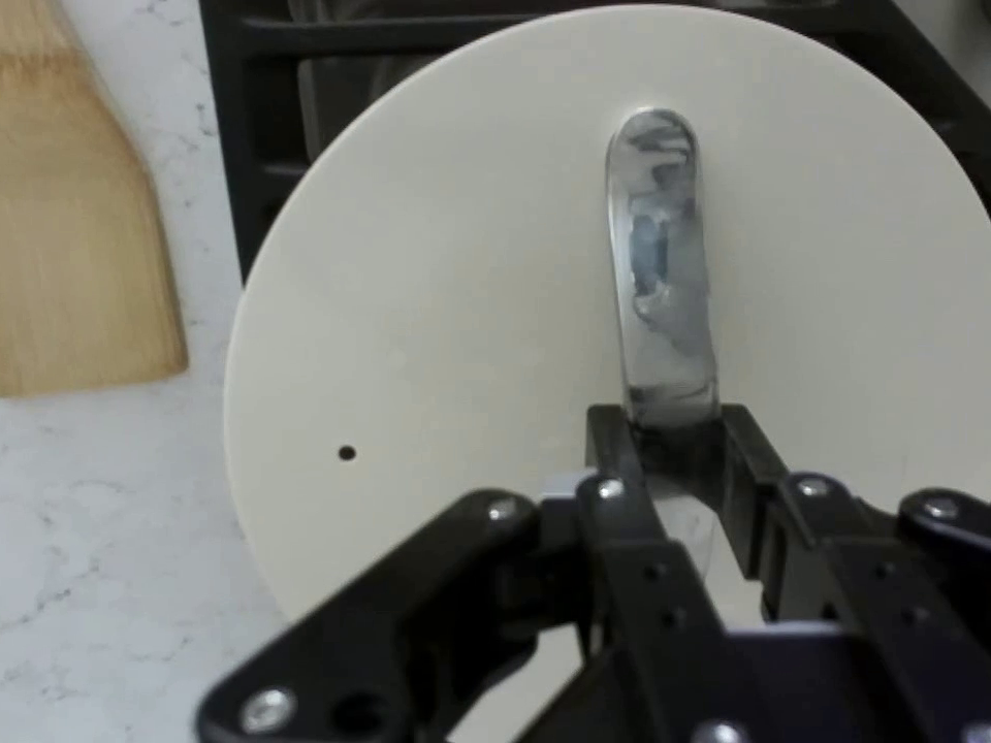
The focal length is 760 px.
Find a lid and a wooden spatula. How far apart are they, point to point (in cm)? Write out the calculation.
Lid: at (501, 330), depth: about 17.4 cm
Wooden spatula: at (58, 227), depth: about 22.8 cm
Gap in the image plane: about 13.9 cm
Depth gap = 22.8 - 17.4 = 5.4 cm
Straight-line distance = sqrt(gap in the image plane^2 + depth gap^2) = sqrt(13.9^2 + 5.4^2) = 14.9 cm
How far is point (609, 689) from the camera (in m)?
0.086
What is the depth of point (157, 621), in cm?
26.6
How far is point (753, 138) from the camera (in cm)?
16.6
